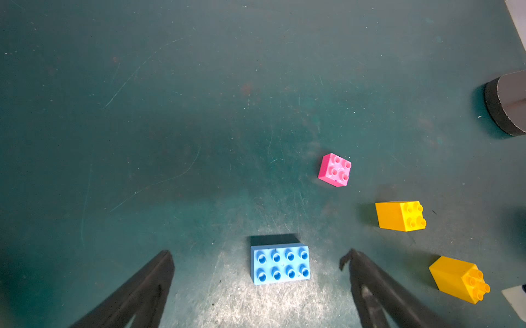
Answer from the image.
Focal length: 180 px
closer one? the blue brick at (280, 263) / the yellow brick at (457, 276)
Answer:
blue brick
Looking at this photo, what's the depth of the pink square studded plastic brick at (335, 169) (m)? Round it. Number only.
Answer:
0.23
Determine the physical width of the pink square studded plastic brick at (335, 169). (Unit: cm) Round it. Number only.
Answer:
4
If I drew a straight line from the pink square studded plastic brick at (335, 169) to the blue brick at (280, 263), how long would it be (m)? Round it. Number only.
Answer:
0.12
